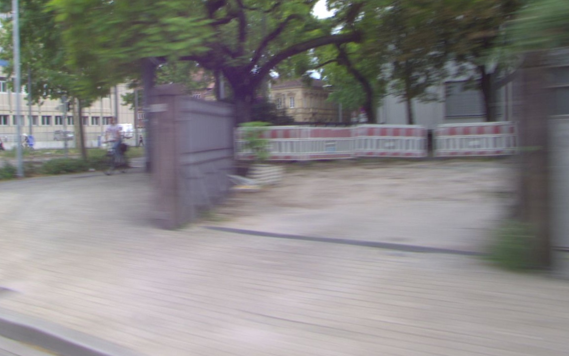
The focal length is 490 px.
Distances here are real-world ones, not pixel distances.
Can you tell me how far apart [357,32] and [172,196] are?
10.9 meters

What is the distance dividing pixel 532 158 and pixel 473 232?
1.87 meters

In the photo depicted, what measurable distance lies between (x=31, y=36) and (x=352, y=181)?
16.6 metres

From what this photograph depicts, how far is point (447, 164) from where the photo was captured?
1415 centimetres

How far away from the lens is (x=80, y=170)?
17.8 meters

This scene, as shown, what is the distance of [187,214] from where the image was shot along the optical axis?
675cm

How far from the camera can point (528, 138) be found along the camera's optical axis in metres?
4.93

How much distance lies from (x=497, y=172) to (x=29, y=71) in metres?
41.0

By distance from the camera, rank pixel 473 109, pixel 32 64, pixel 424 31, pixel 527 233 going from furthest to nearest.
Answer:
pixel 32 64 → pixel 473 109 → pixel 424 31 → pixel 527 233

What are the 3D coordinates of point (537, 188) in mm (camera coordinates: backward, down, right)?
(-4961, 82, 2284)

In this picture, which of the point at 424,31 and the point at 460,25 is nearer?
the point at 460,25

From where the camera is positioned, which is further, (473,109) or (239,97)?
(473,109)

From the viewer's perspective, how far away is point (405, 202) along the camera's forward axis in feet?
28.5

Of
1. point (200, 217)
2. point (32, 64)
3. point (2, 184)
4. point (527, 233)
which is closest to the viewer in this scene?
point (527, 233)

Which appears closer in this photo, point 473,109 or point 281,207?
point 281,207

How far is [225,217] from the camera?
7.37m

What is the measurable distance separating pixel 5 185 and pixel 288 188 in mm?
8639

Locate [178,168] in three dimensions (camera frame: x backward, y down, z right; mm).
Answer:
(-6588, -120, -1449)

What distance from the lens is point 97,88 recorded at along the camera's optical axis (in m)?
11.7

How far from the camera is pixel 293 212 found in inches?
325

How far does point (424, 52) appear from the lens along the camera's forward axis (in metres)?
22.1

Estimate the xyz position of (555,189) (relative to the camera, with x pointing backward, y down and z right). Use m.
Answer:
(-4.92, 0.09, 2.42)

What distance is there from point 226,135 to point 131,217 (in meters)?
2.38
